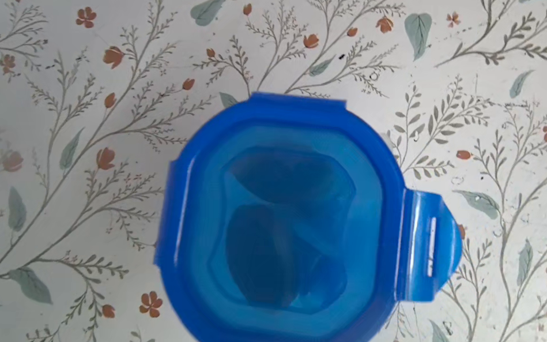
- The spot at (128, 202) from the spot at (486, 98), distance, in metres? Format: JSON
- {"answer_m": 0.264}
- What distance is the spot at (430, 340) from the camera at, in metres? Format: JSON
- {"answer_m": 0.243}
- Out of the spot at (221, 122) and the spot at (128, 202), which is closer in? Format: JSON
- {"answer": "spot at (221, 122)"}
- The spot at (486, 98) closer than 0.61 m to the lens? Format: JSON
- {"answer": true}
- Estimate depth: the spot at (403, 220). Report lengths in metres. Format: JSON
- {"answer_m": 0.119}
